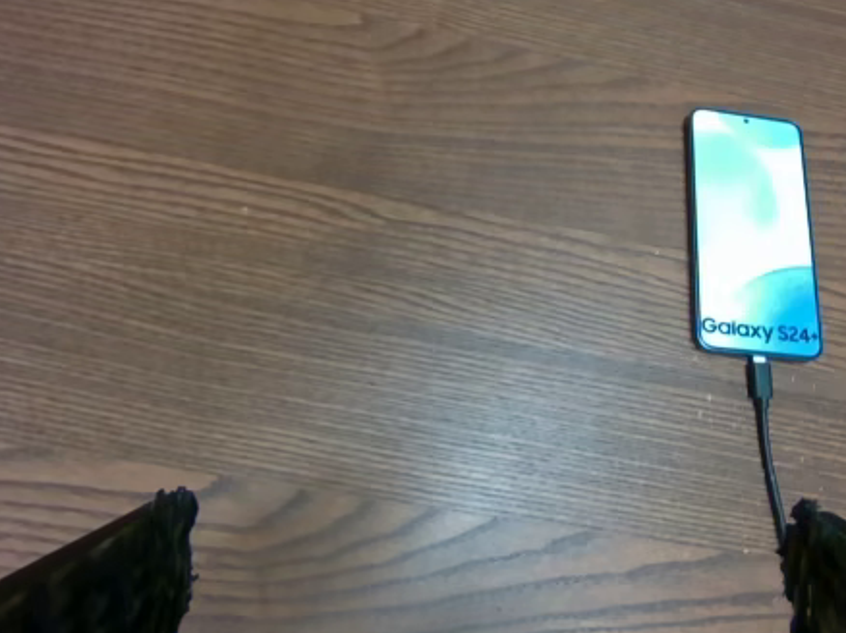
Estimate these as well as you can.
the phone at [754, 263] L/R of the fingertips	Right.
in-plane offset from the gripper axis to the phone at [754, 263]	0.150 m right / 0.061 m down.
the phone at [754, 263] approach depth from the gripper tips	0.271 m.
